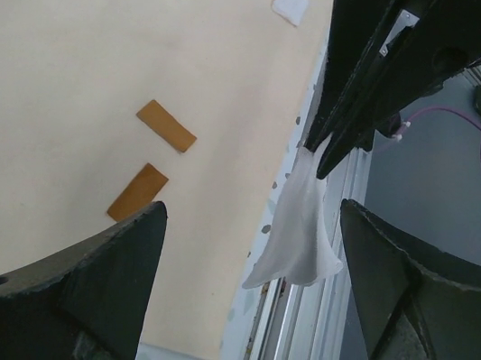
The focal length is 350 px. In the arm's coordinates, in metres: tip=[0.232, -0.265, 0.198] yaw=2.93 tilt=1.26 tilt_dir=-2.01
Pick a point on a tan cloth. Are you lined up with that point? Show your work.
Tan cloth: at (103, 21)
Spot straight below the gripper: (130, 237)
Error right in the image ≈ -0.051 m
Error up in the image ≈ 0.191 m
Image right, in the arm's axes = (cos(yaw), sin(yaw)) = (cos(2.93), sin(2.93)) = (-0.978, 0.210)
Image up, in the arm's axes = (-sin(yaw), cos(yaw)) = (-0.210, -0.978)
Move = error right · image right + error up · image up = -0.051 · (-0.978, 0.210) + 0.191 · (-0.210, -0.978) = (0.010, -0.198) m
Target = tip + move = (0.232, -0.265) + (0.010, -0.198) = (0.242, -0.463) m
Distance to move = √(0.010² + (-0.198)²) = 0.198 m
Lined up (within 0.02 m)? 0.198 ≥ 0.02, so no
